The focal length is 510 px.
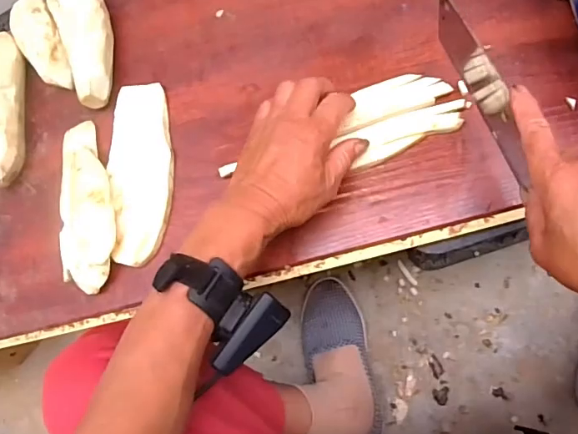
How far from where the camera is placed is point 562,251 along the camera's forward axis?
0.859 feet

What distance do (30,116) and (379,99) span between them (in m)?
0.411

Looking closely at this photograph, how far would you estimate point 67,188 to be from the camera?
19.57 inches

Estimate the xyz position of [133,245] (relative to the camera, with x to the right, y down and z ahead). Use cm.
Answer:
(-15.0, 2.6, 47.4)

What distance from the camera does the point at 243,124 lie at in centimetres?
48.9

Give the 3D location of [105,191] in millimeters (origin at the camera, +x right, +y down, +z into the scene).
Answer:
(-178, -25, 472)

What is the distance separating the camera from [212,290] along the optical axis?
343mm

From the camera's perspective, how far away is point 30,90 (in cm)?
56.2

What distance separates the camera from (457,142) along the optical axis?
43.6 centimetres

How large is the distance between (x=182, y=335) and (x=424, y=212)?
229 mm

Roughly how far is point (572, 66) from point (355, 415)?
459mm

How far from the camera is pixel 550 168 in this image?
0.270 m

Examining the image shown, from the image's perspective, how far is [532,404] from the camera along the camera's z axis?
61.8 cm

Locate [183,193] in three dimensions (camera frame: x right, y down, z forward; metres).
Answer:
(-0.103, -0.022, 0.490)

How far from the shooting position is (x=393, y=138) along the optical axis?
1.429ft
